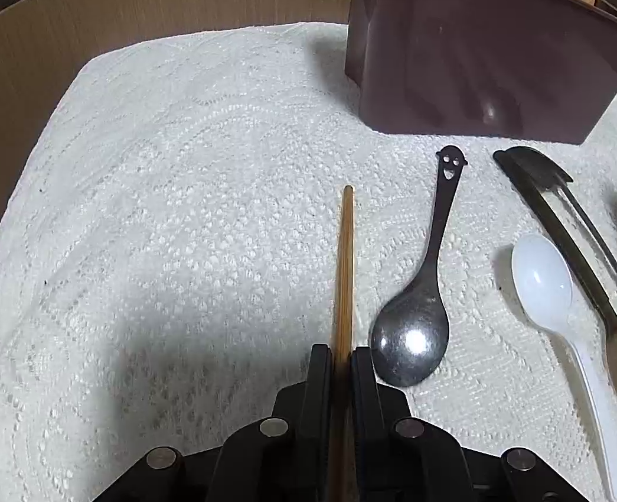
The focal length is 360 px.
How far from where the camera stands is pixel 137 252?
14.7 centimetres

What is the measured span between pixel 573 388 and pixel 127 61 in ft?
1.182

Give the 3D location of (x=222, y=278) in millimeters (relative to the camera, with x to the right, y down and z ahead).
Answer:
(-34, 11, 142)

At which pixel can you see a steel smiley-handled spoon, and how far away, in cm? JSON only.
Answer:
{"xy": [417, 317], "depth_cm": 13.0}

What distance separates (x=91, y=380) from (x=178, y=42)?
0.262 m

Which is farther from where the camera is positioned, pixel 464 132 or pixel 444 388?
pixel 464 132

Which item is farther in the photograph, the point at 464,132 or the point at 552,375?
the point at 464,132

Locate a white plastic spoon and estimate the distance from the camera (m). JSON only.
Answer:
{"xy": [556, 311], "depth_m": 0.133}

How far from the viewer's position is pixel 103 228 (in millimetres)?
153

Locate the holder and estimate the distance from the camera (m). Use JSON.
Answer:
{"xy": [479, 57], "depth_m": 0.147}

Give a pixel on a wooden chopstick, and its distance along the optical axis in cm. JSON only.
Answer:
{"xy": [345, 269], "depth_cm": 14.5}

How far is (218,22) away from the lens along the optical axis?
0.263m

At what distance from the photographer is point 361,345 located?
5.06 inches

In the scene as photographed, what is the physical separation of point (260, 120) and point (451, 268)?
12.9cm

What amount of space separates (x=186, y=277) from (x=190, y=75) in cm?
15.7

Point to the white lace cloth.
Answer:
(160,216)

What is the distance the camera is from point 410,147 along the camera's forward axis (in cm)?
18.7

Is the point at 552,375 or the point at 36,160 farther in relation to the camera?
the point at 36,160

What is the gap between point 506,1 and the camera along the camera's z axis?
0.386 feet

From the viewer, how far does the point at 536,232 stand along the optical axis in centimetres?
15.8

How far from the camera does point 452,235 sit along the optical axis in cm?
15.6

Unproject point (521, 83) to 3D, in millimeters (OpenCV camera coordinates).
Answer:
(115, -94, 160)
